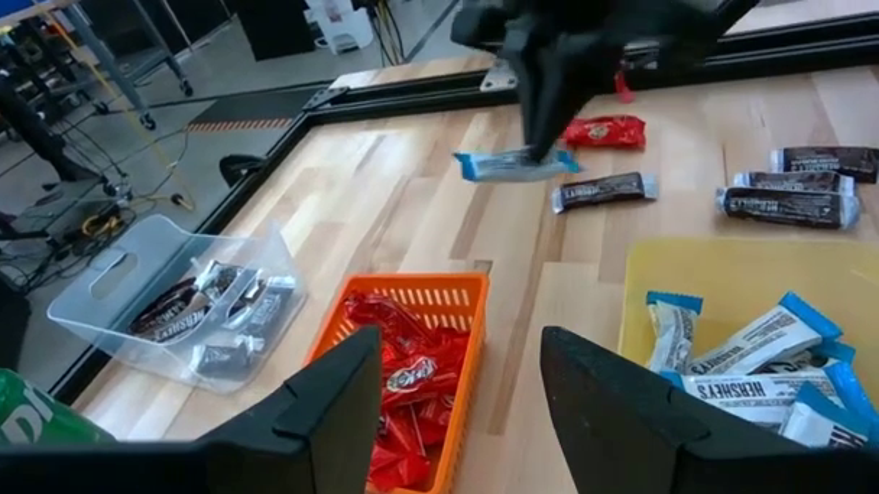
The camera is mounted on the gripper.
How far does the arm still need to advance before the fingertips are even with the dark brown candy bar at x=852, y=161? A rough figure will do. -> Approximately 27 centimeters
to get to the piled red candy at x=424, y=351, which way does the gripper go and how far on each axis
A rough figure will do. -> 1 centimeter left, 11 centimeters down, 18 centimeters forward
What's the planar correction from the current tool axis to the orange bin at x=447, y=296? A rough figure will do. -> 1 centimeter right, 8 centimeters down
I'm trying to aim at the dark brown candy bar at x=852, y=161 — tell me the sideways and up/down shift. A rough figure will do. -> 32 centimeters right, 1 centimeter up
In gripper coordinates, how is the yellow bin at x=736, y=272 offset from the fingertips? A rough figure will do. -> 18 centimeters right, 5 centimeters down, 17 centimeters forward
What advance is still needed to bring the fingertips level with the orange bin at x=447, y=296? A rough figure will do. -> Approximately 22 centimeters
